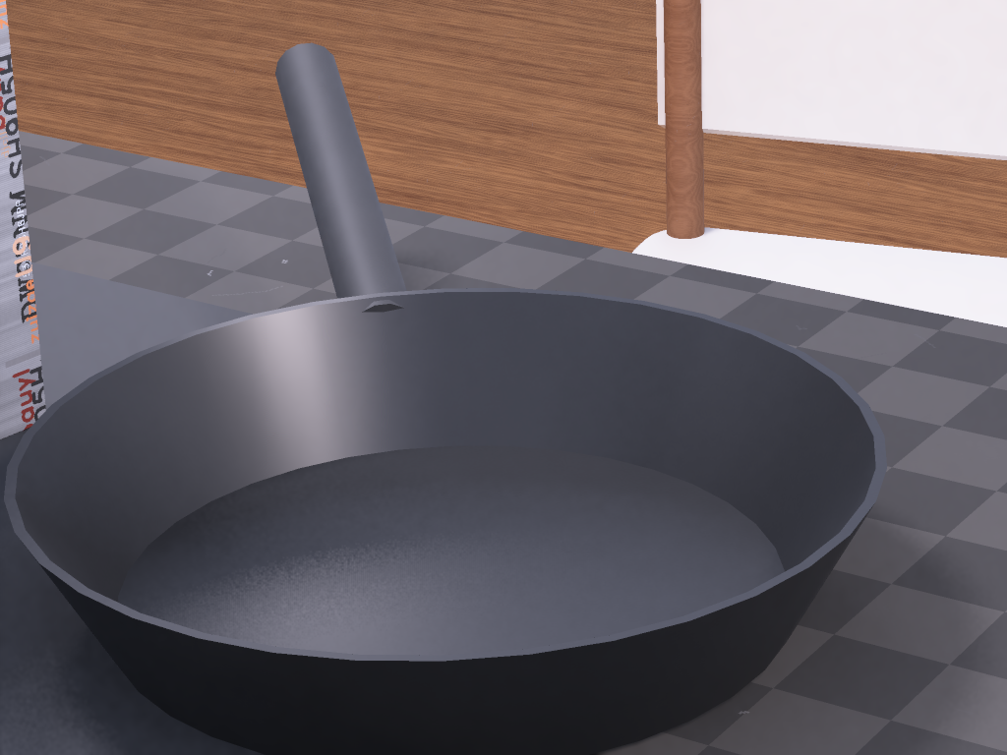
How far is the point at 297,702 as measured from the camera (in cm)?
79.0

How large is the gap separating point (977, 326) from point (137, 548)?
1.008ft

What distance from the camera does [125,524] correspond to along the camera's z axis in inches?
36.10

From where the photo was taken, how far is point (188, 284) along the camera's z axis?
1.123 meters

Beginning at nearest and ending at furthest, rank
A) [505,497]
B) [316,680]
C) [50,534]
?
[316,680] < [50,534] < [505,497]

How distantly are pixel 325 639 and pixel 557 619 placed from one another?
2.49 inches

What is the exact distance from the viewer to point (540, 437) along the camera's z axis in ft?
3.199

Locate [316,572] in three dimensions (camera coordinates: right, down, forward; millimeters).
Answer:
(-53, 55, 903)

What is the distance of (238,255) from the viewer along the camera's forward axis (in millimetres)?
1147

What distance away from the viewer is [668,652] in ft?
2.588

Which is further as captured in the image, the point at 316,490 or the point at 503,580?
the point at 316,490

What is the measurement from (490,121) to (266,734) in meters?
3.270

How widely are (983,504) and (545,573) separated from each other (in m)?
0.137

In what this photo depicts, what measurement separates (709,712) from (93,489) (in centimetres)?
19.5

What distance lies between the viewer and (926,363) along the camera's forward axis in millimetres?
1037

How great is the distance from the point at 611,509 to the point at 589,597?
5.5 centimetres

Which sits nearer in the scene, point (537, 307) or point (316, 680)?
point (316, 680)

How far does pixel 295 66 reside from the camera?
3.641 feet

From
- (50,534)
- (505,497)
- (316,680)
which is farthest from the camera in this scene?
(505,497)

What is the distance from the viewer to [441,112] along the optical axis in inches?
161.08

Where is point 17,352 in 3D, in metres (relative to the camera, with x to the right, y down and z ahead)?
(-0.151, -0.008, 0.998)

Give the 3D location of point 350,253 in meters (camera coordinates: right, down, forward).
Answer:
(-0.048, -0.039, 1.008)

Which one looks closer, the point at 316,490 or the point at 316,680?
the point at 316,680
